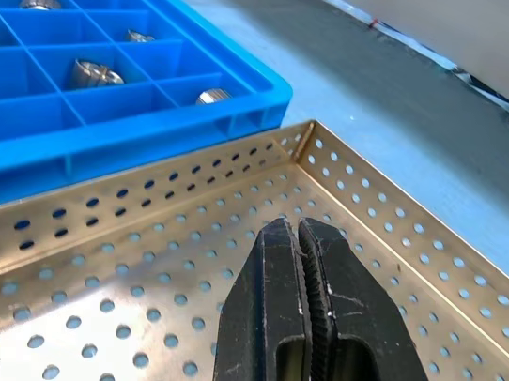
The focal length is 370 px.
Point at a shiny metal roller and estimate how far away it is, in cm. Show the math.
Location: (90, 74)
Endpoints: (71, 74), (117, 74)
Size in pixels = 117 - 71 = 46 px
Actual size ≈ 2.8 cm
Distance from the camera = focal length × actual size / size in pixels = 370 × 2.8 / 46 = 22.5 cm
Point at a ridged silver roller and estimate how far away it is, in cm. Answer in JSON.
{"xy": [40, 2], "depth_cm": 26.8}
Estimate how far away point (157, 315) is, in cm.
16.9
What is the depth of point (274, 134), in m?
0.237
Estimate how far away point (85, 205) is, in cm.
16.8
